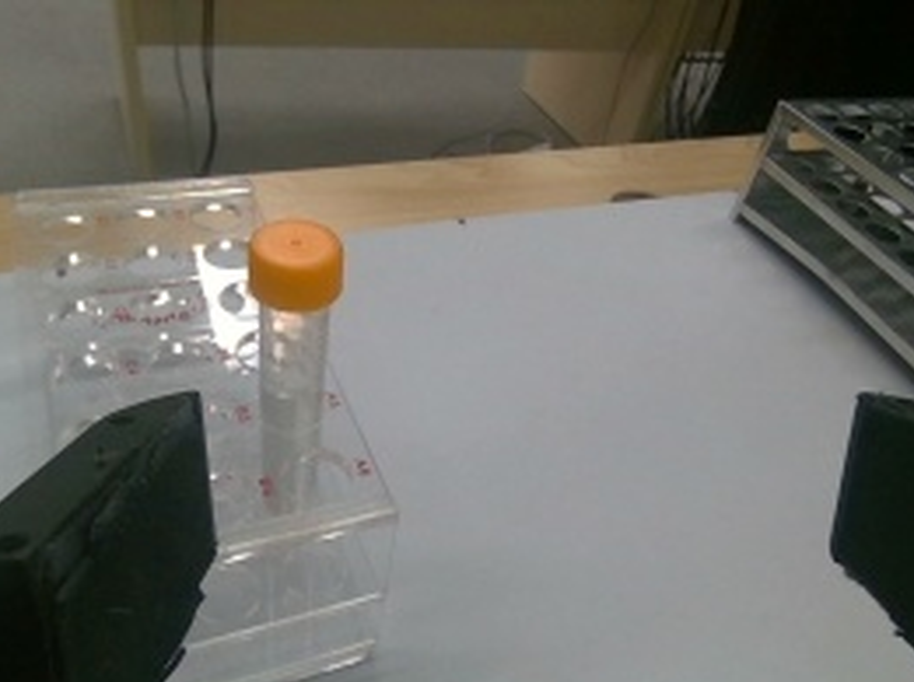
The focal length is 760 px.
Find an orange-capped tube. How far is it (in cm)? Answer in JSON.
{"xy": [292, 246], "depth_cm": 16.4}
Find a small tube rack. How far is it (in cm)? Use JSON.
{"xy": [884, 232], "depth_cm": 38.8}
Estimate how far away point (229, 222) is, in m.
0.258
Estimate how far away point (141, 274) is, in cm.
23.2
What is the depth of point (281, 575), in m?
0.190
